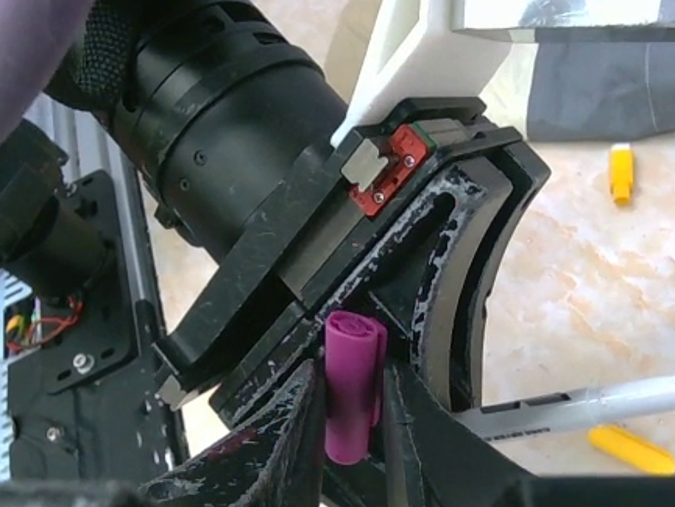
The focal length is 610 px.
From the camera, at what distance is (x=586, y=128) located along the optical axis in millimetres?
382

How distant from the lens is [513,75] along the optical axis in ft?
1.370

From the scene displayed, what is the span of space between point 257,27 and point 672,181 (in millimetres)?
293

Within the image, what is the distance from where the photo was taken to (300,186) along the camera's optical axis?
13.1 cm

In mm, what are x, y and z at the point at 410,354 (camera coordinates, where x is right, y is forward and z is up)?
(17, 138, -23)

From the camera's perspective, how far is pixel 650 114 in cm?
36.5

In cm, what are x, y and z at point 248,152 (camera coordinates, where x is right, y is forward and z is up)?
(-2.1, 15.1, 2.4)

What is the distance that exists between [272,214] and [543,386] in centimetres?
23.5

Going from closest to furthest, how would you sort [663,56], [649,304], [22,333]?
[649,304], [663,56], [22,333]

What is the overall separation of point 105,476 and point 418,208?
0.335 metres

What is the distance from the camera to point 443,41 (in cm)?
11.6

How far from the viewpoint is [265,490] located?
0.072m

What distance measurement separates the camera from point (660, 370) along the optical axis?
30.2cm

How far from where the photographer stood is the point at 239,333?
15.4cm

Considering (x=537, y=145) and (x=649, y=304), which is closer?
(x=649, y=304)

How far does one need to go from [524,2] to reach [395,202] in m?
0.043

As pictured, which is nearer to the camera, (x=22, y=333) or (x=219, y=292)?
(x=219, y=292)

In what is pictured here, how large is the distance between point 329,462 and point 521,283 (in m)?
0.224

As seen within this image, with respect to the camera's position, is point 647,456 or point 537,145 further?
point 537,145

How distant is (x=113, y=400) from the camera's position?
1.340 feet

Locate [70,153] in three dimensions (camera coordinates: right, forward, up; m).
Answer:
(-0.240, 0.569, 0.089)

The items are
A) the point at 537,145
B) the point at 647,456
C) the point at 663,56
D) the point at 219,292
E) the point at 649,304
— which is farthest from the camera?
the point at 537,145
